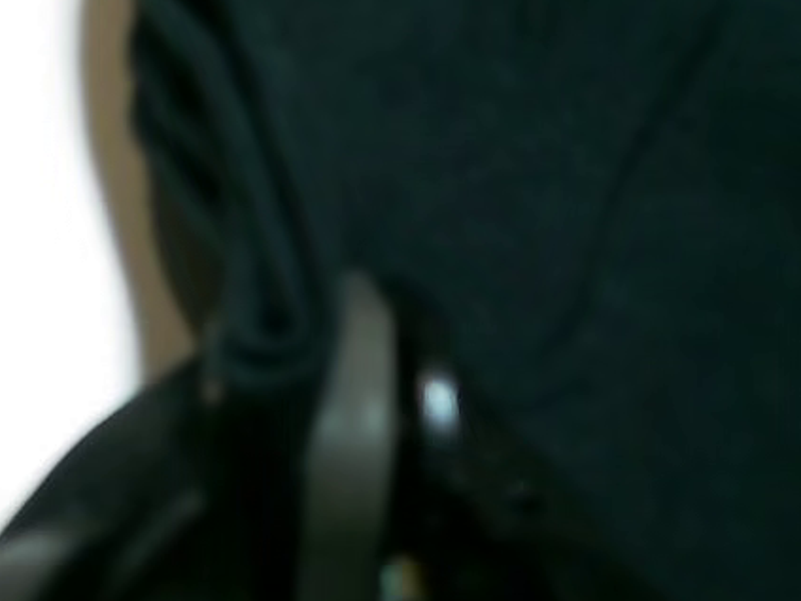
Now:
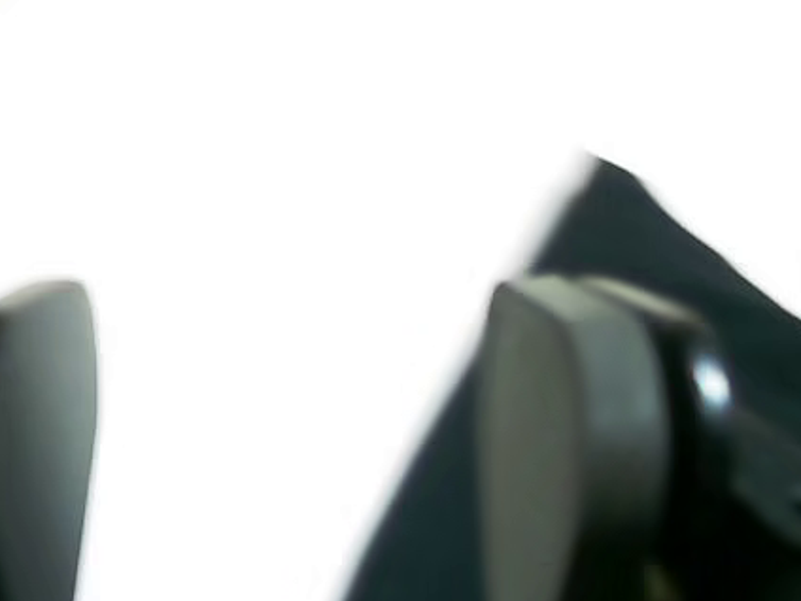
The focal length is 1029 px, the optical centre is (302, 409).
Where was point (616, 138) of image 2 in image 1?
out of view
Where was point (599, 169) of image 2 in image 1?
out of view
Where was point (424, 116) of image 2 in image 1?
out of view
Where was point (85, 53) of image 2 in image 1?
out of view
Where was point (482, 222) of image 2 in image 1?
out of view
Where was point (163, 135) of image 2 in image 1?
out of view
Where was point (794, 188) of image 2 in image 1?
out of view
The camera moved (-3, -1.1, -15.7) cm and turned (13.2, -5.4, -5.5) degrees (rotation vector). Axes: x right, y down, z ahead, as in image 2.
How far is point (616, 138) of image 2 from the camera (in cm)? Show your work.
Match in image 1: out of view, so can't triangulate
Depth by eye ≈ 36.1 cm
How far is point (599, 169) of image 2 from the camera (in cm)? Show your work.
Match in image 1: out of view, so can't triangulate
Depth by eye ≈ 35.4 cm
